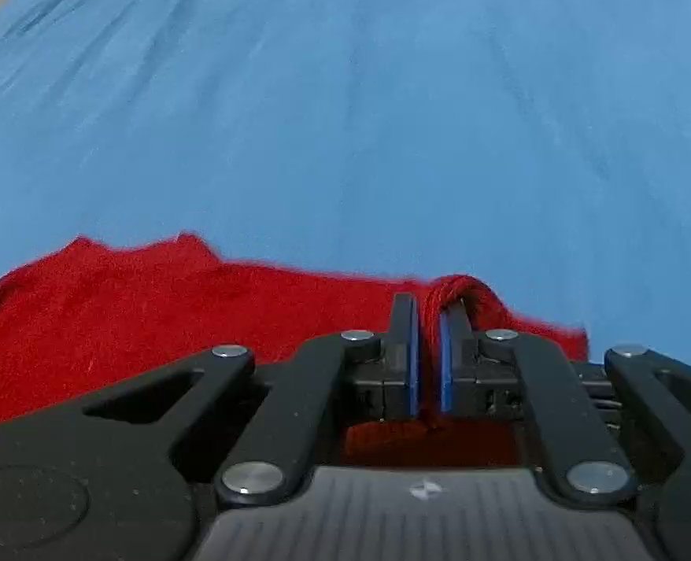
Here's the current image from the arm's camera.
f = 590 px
Comparing the blue bed sheet at [456, 63] with the red knitted garment at [101, 322], the nearer to the camera is the red knitted garment.
In this image, the depth of the surface at [539, 156] is roughly 10.5 inches.
In this image, the depth of the surface at [500, 381] is roughly 3.8 inches.
The surface at [316, 260] appears at a camera distance of 10.5 inches.
